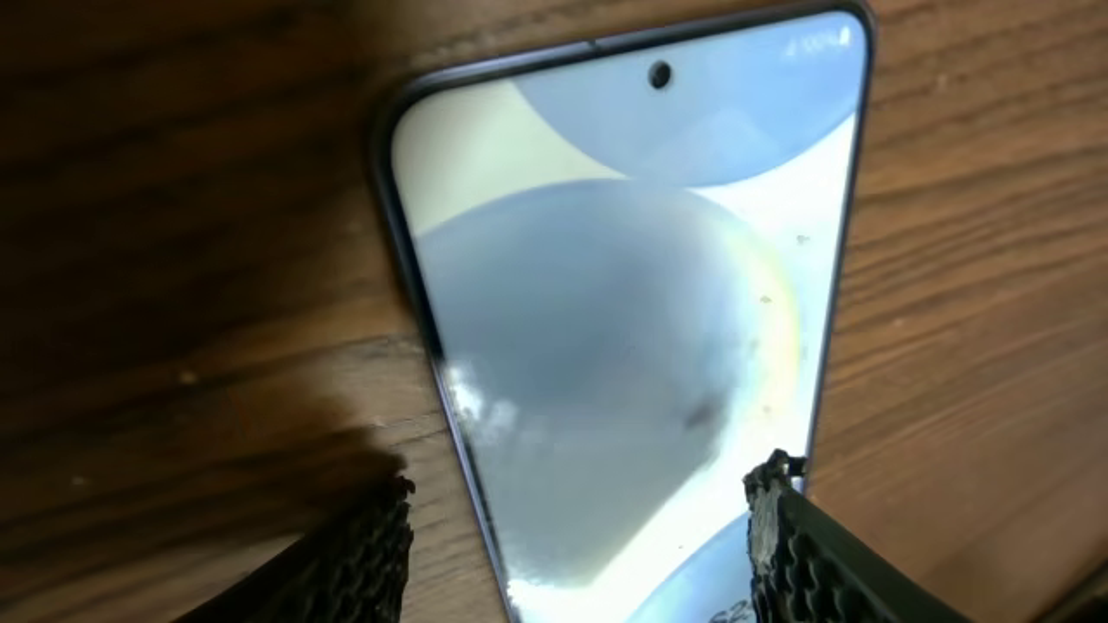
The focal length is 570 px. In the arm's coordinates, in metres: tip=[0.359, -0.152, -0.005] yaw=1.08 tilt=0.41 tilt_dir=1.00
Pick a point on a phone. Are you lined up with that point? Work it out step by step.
Phone: pixel (613, 173)
Going straight down, the gripper lands at: (530, 476)
Gap right in the picture ≈ 0.015 m
Gap up in the picture ≈ 0.053 m
Picture right, in the arm's axes = (cos(yaw), sin(yaw)) = (cos(1.08), sin(1.08)) = (0.471, 0.882)
Picture up, in the arm's axes = (-sin(yaw), cos(yaw)) = (-0.882, 0.471)
Move = gap right × picture right + gap up × picture up = 0.015 × (0.471, 0.882) + 0.053 × (-0.882, 0.471) = (-0.040, 0.038) m
New position = tip + move = (0.359, -0.152) + (-0.040, 0.038) = (0.319, -0.114) m
Distance to move = √((-0.040)² + 0.038²) = 0.055 m
Lined up (within 0.02 m)? 0.055 ≥ 0.02, so no
